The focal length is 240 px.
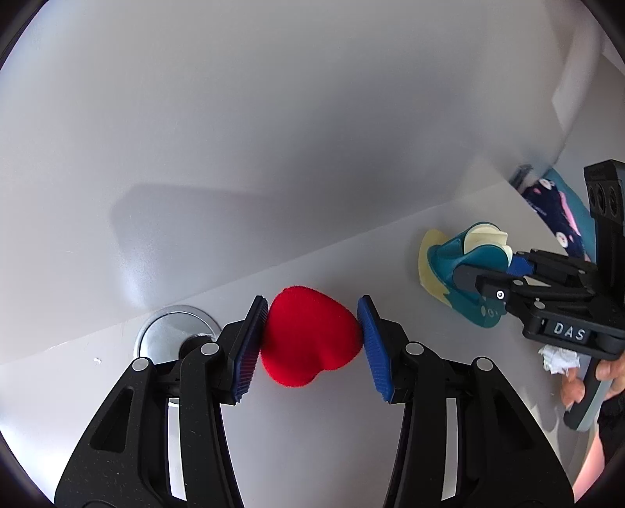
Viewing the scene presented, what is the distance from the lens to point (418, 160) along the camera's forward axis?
17.1 centimetres

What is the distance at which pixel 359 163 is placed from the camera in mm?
143

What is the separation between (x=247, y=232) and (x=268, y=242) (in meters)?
0.020

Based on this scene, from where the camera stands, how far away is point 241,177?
109mm

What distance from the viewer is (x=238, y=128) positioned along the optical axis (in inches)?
3.46

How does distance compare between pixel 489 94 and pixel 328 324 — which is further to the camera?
pixel 489 94

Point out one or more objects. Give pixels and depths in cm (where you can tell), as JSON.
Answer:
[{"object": "round metal disc", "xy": [167, 331], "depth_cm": 12.4}, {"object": "crumpled white paper", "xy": [558, 358]}, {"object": "table", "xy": [312, 449], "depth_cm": 9.9}]

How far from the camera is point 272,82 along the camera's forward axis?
7.8 centimetres

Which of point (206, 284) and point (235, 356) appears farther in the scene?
point (206, 284)

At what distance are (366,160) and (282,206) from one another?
0.061 meters

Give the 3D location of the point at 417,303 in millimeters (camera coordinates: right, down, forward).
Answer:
(78, 40, 168)

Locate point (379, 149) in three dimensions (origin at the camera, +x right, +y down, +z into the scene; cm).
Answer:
(4.2, -6.4, 14.1)

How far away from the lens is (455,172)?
0.219 meters

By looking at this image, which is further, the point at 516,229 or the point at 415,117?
the point at 516,229

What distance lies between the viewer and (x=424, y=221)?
22.8 cm

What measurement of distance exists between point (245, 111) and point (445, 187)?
227 mm

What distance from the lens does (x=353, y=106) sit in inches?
4.18

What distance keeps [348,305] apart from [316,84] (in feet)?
0.435
